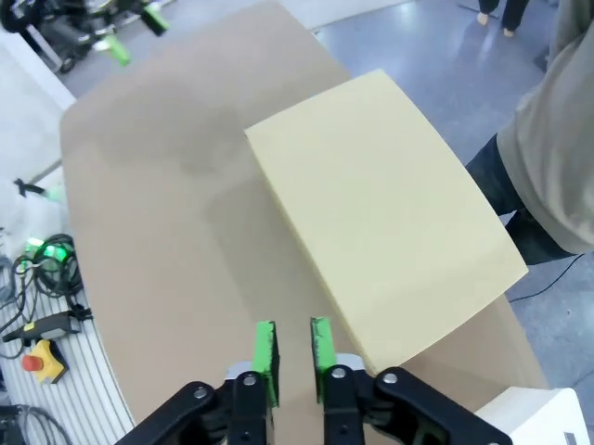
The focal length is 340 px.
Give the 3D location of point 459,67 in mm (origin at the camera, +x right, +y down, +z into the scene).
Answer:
(824, -813, 1383)

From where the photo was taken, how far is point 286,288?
1.556 ft

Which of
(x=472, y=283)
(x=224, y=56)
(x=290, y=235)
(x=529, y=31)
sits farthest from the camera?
(x=529, y=31)

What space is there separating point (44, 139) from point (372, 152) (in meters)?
1.576

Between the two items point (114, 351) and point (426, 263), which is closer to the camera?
point (426, 263)

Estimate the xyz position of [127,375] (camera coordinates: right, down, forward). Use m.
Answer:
(-0.284, 0.246, 0.503)

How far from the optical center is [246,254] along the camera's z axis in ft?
1.663

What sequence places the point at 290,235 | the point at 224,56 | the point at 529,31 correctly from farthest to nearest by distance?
the point at 529,31
the point at 224,56
the point at 290,235

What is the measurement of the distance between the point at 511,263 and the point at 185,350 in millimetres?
463

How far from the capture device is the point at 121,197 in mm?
617

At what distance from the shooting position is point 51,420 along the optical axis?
0.556m

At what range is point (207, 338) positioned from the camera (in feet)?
1.599

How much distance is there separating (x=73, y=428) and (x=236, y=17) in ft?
3.315

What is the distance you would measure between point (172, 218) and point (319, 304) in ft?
0.978

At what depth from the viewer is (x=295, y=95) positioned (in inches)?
22.28

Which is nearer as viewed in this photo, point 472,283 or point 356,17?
point 472,283

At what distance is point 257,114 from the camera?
577 mm

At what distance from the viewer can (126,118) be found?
2.265 feet

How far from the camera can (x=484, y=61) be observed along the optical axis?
4.440 ft

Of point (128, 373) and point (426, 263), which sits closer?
point (426, 263)

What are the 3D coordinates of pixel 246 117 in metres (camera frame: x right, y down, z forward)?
(-0.082, -0.209, 0.583)

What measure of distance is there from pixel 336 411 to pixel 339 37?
6.295 feet

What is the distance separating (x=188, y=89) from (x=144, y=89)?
145 millimetres
